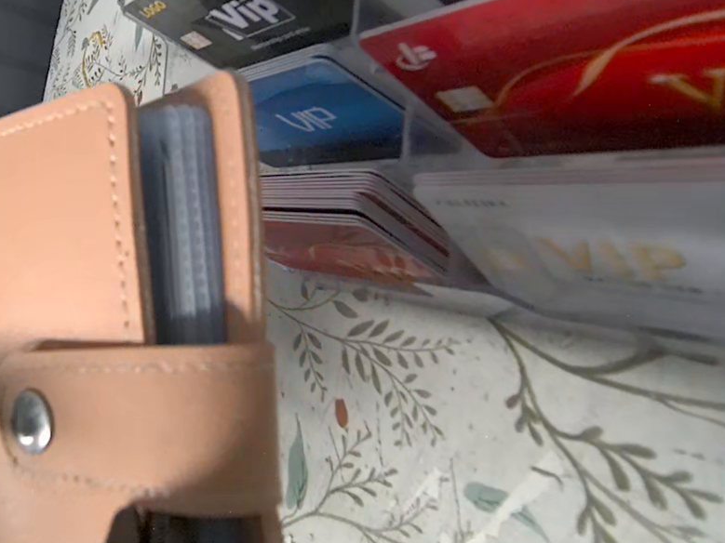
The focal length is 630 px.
The straight-line distance between the surface at (422, 411) and the surface at (225, 417) is 136 millimetres.
Given the surface at (229, 261) and the surface at (422, 411), the farther one from the lens is the surface at (422, 411).
The surface at (225, 417) is at a depth of 92 millimetres.
Looking through the camera, the surface at (652, 56) is about 129 millimetres away.
The surface at (321, 83) lies at roughly 168 millimetres from the camera.
